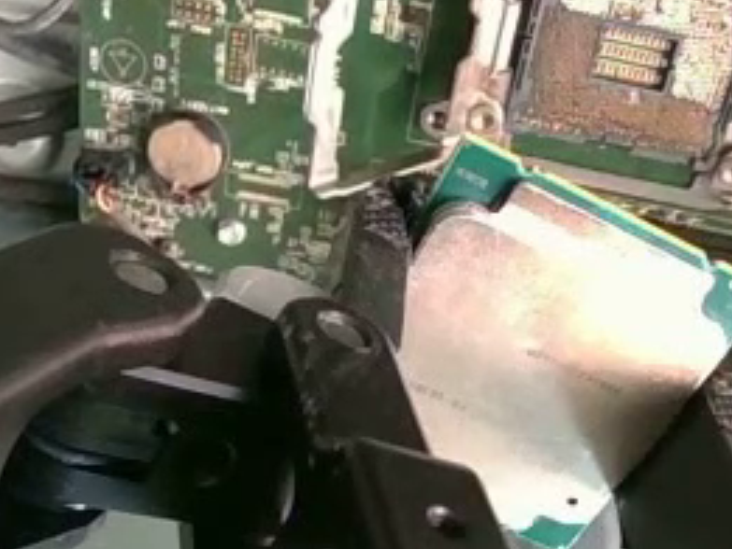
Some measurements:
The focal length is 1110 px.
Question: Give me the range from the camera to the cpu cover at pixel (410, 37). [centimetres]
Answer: It's 29.9 cm away.

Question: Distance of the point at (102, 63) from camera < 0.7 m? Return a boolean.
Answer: true

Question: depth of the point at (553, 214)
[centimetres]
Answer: 13.7 cm or so.

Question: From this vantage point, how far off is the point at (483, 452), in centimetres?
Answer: I'd estimate 14.8 cm.

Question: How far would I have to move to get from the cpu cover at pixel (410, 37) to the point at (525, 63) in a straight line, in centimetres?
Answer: Somewhere around 3.1 cm.

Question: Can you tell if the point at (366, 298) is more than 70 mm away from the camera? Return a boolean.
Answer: true

